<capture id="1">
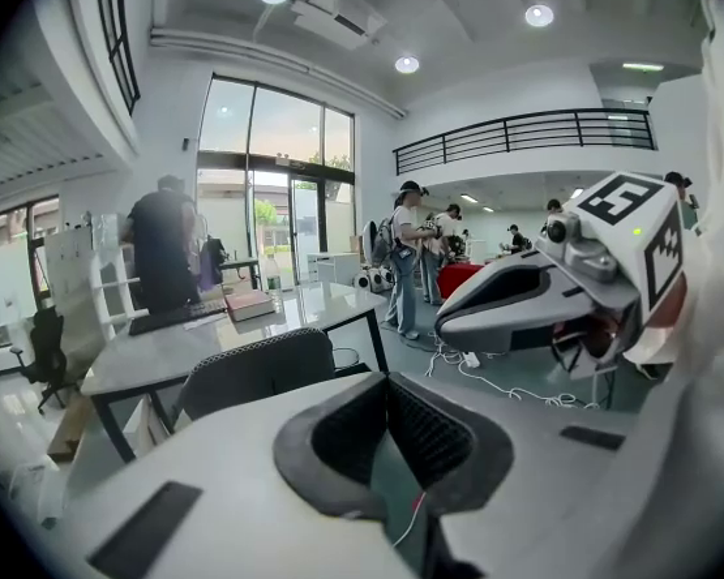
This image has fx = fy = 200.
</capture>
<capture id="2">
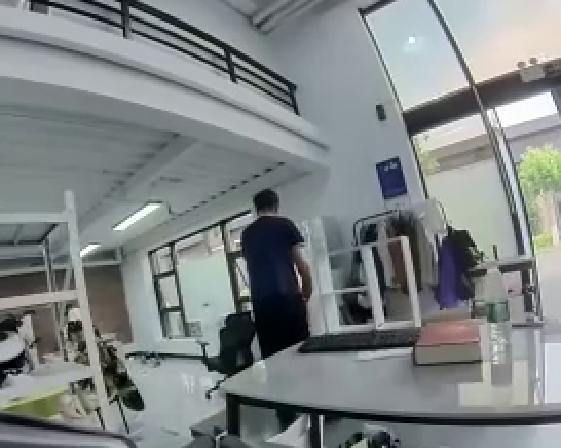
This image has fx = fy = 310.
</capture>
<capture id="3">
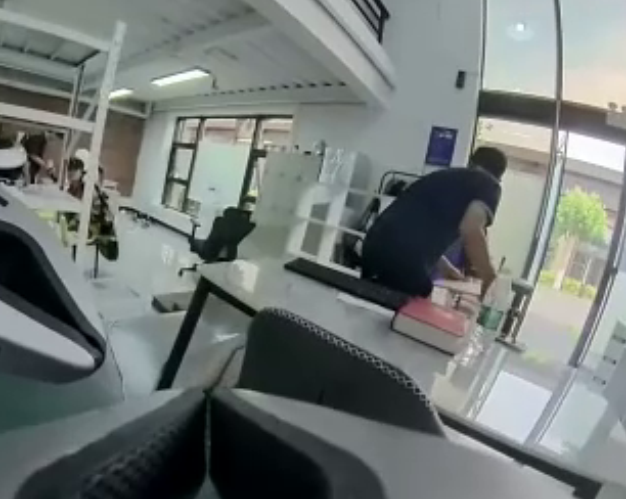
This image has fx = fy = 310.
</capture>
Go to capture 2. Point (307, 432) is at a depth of 128 cm.
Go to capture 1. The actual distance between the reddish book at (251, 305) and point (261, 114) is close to 461 cm.
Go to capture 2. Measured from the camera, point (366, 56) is 421 cm away.
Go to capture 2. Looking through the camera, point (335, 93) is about 444 cm away.
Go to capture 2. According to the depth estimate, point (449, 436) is 147 cm from the camera.
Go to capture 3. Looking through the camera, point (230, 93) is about 512 cm away.
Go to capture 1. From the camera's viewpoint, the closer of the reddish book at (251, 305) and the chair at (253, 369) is the chair.
